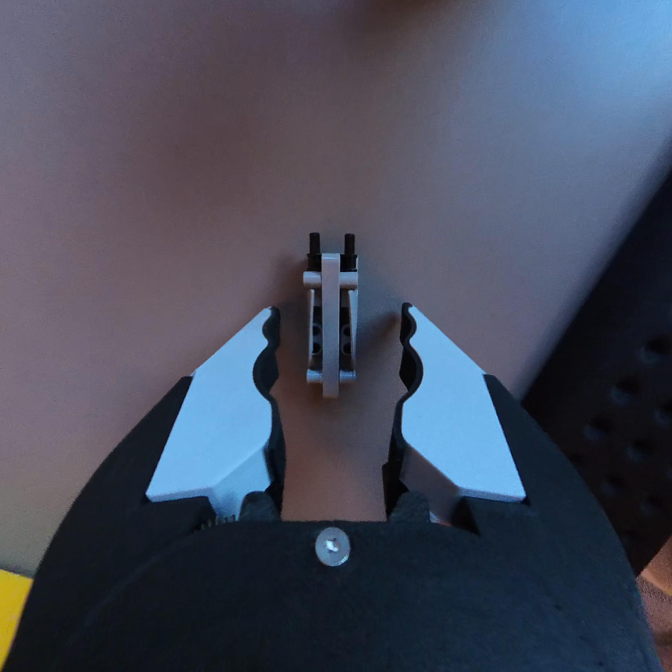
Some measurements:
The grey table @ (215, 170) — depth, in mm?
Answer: 147
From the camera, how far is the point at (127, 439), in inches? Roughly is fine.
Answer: 3
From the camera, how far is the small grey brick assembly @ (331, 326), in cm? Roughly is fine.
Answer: 14
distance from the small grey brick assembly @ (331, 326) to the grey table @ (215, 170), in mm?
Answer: 94
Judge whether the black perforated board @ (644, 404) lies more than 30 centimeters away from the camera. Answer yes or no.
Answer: no
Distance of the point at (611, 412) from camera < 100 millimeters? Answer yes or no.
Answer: no
